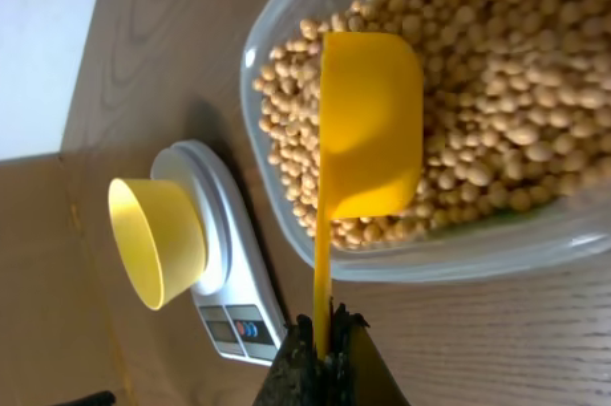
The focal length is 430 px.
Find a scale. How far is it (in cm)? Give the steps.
Position in the image: (235, 303)
Edges: (180, 142), (257, 364)
Size in pixels = sqrt((257 - 180)^2 + (364 - 142)^2) = 235 px
Actual size: about 21.6 cm
Distance from the camera = focal length * actual size / size in pixels = 430 * 21.6 / 235 = 39.5 cm
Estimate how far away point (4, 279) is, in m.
0.957
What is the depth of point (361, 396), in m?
0.063
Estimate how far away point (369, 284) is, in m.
0.276
